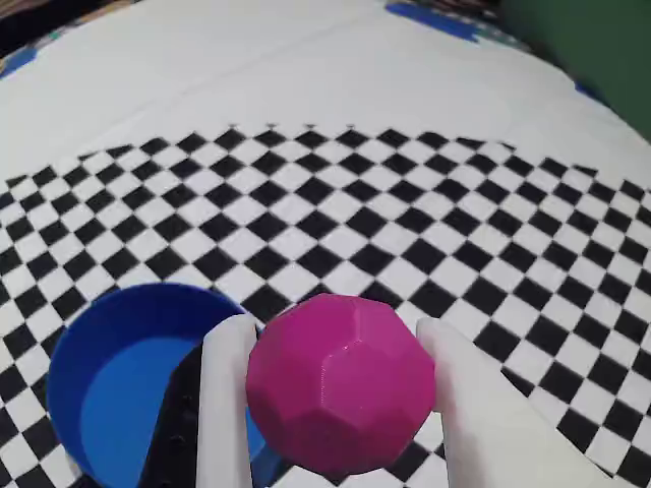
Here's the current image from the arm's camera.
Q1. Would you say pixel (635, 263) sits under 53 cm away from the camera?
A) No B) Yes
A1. B

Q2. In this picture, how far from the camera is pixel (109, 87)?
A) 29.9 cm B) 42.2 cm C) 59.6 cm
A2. B

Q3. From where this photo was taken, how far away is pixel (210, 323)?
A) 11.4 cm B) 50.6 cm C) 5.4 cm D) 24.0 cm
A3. D

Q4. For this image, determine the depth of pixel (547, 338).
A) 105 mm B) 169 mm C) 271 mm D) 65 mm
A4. C

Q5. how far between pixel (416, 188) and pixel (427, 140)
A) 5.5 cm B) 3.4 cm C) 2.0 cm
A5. A

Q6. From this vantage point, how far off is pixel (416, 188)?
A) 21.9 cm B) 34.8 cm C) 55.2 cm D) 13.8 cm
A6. B

